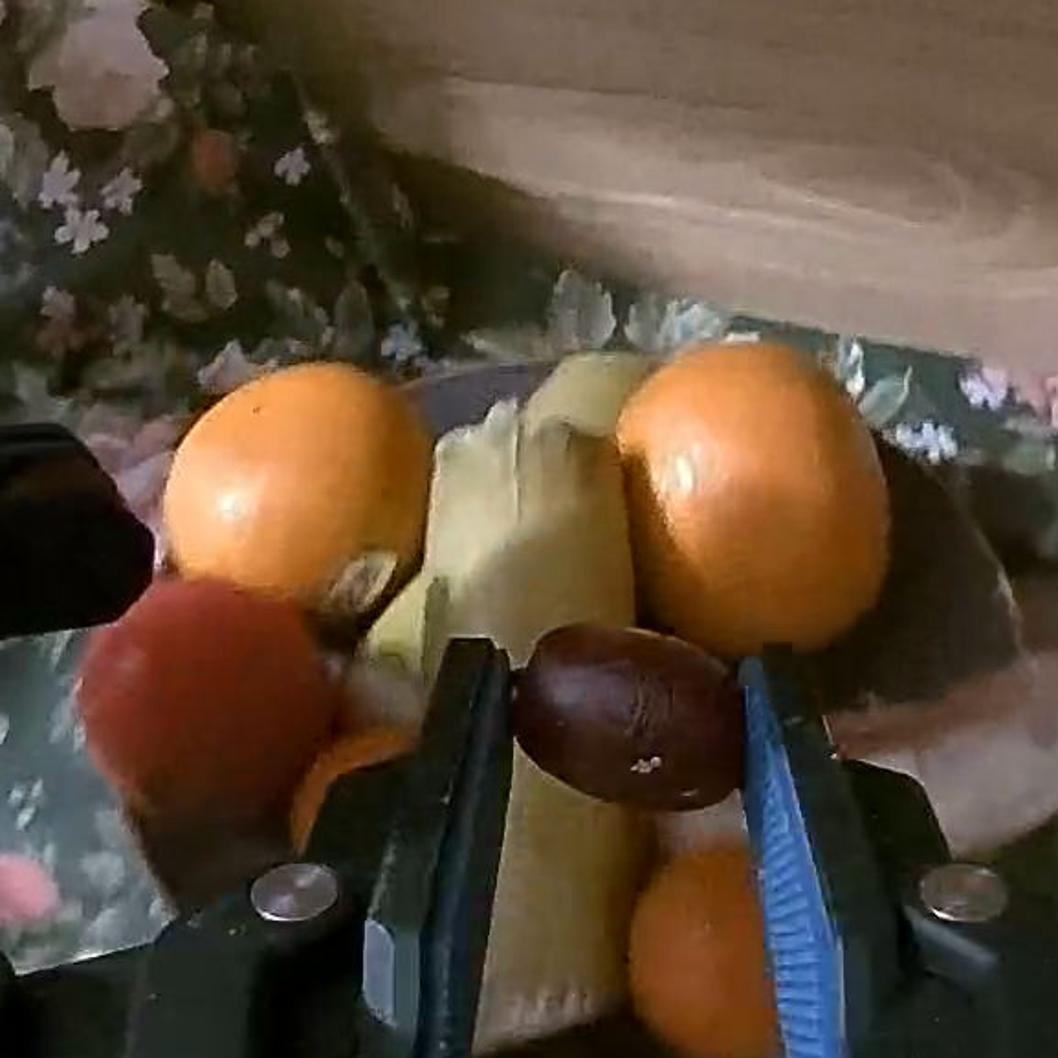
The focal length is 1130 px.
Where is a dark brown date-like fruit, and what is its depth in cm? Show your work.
Pixel: (629, 717)
Opposite edges: (622, 807), (636, 630)
Size in the image = √((636 − 622)² + (807 − 630)²) = 178 px
True size ≈ 1.9 cm
Distance from the camera = focal length × true size ÷ size in the image = 1130 × 1.9 ÷ 178 = 12.1 cm
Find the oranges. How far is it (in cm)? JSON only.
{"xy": [303, 484], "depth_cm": 22.1}
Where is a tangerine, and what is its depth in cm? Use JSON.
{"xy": [703, 961], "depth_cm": 15.1}
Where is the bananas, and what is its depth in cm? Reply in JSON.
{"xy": [547, 530], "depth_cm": 19.3}
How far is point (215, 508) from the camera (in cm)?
22.3
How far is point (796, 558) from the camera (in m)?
0.21
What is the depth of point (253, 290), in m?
0.34
